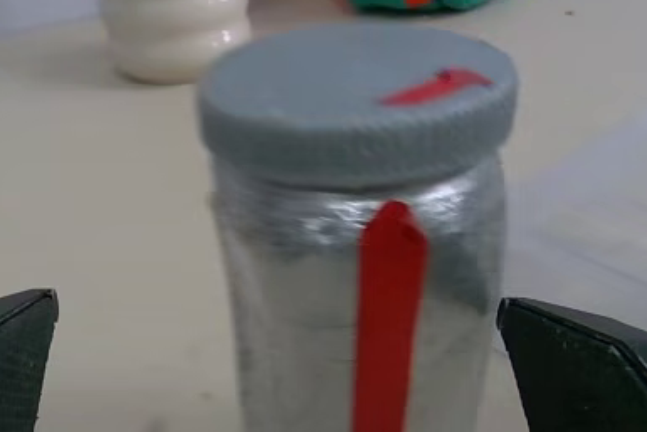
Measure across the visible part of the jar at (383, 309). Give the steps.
Actual size: about 3.8 cm
Opposite edges: (232, 309), (493, 309)
Apparent size = 493 - 232 = 261 px
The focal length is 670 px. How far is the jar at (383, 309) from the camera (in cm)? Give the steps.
Distance = focal length * actual size / apparent size = 670 * 3.8 / 261 = 9.8 cm
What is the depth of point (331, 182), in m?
0.08
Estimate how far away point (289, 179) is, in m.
0.08
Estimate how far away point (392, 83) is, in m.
0.08
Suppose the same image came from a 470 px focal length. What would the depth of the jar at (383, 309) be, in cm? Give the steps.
Distance = focal length * actual size / apparent size = 470 * 3.8 / 261 = 6.8 cm
